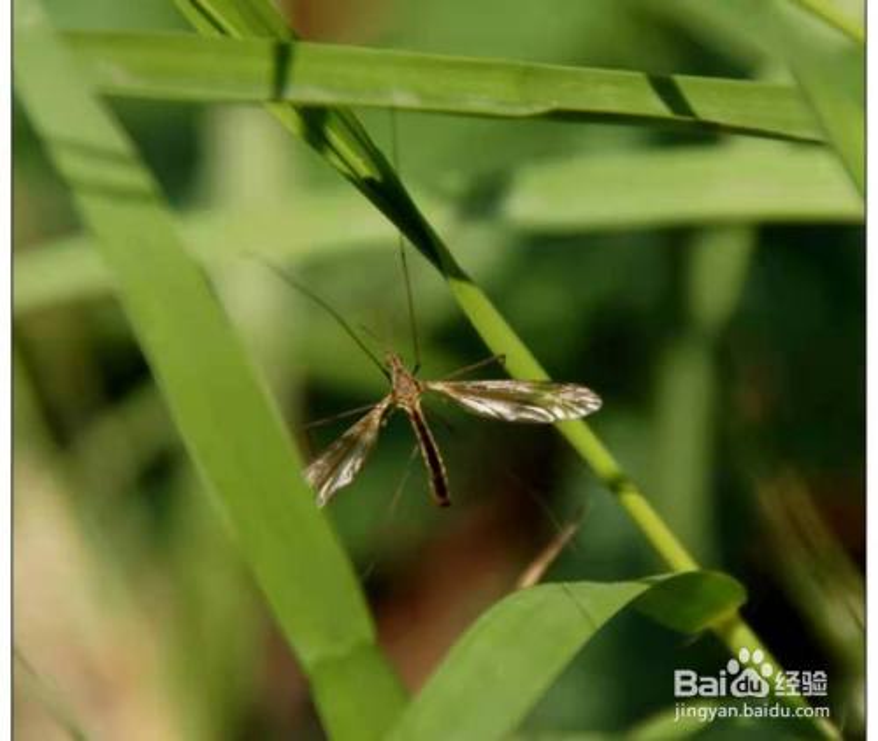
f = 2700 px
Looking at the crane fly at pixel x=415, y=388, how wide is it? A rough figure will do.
about 3 cm
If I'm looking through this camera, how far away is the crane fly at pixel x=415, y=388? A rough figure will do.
about 30 cm
